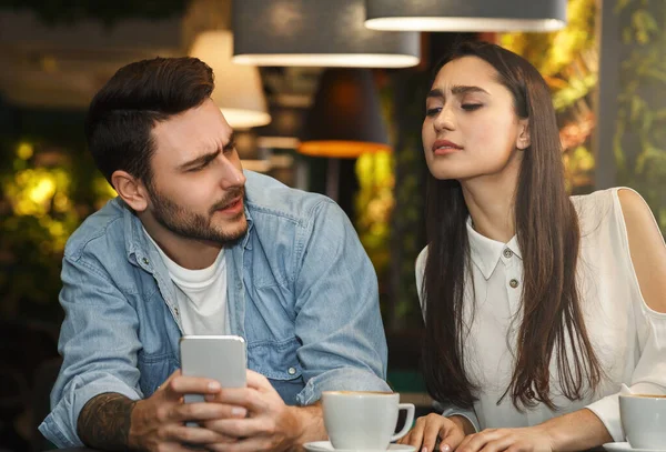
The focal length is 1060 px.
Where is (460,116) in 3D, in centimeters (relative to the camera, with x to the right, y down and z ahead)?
(30, -26, 248)

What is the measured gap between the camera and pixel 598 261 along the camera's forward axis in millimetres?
2459

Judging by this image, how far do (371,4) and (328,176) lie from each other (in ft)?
33.6

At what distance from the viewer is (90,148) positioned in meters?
2.66

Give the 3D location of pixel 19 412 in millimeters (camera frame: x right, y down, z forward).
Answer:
(-2017, 1199, 6797)

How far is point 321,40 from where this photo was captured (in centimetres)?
286

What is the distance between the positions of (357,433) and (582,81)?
279cm

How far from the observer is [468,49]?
261 cm

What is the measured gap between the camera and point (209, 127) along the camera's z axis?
242 centimetres

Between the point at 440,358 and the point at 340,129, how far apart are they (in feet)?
10.4

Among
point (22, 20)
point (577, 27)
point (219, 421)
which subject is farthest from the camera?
point (22, 20)

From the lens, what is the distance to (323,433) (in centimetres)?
208

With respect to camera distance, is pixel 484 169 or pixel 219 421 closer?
pixel 219 421

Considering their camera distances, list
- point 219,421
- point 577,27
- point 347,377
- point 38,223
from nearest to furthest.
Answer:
point 219,421 < point 347,377 < point 577,27 < point 38,223

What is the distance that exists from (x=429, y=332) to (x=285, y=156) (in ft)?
43.0

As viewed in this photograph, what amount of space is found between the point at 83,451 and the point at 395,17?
1083 mm

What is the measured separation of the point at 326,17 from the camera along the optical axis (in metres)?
2.86

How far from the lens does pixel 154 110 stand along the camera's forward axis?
2477mm

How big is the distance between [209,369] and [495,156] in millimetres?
973

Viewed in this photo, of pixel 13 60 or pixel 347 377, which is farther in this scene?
pixel 13 60

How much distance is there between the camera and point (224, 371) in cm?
181

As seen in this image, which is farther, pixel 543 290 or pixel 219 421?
pixel 543 290

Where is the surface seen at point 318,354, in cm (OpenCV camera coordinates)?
(-3, 28, 233)
